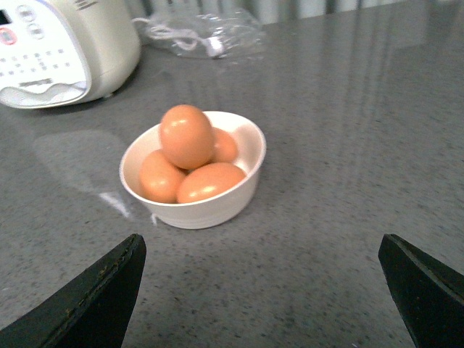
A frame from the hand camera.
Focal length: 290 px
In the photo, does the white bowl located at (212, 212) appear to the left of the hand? yes
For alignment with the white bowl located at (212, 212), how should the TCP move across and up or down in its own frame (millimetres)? left by 23 millimetres / down by 53 millimetres
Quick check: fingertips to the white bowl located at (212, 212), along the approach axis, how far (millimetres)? about 89 millimetres
